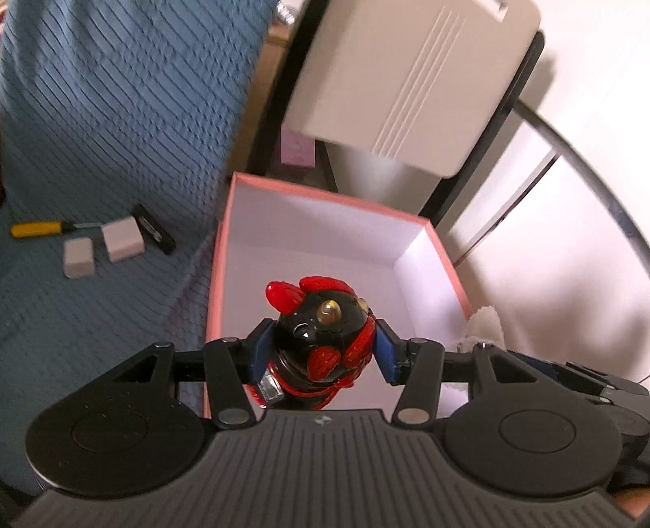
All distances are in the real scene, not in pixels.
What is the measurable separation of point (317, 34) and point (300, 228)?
0.879 ft

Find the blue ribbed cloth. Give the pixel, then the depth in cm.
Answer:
[100, 121], 27.2 cm

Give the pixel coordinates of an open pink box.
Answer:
(224, 228)

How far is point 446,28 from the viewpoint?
0.280 m

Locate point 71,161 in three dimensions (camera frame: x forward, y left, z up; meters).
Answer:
(0.286, 0.337, 0.126)

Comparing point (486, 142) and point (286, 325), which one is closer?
point (286, 325)

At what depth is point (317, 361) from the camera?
126 mm

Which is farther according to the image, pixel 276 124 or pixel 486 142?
pixel 486 142

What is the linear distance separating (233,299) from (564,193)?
1.690ft

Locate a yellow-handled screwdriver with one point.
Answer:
(37, 228)

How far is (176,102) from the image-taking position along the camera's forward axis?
0.955 feet

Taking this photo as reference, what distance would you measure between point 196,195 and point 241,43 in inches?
8.17

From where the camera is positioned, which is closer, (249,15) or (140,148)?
(249,15)

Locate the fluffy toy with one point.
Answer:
(483,323)

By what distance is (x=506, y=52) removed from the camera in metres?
0.299

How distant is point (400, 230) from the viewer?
479mm

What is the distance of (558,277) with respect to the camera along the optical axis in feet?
1.241

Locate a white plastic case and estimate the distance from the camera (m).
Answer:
(406, 82), 0.335 m

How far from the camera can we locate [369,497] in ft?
0.128

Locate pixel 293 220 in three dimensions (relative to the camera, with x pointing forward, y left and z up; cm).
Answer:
(43.4, 4.5, 5.0)

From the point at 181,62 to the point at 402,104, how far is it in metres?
0.277

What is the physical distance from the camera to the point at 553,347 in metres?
0.372
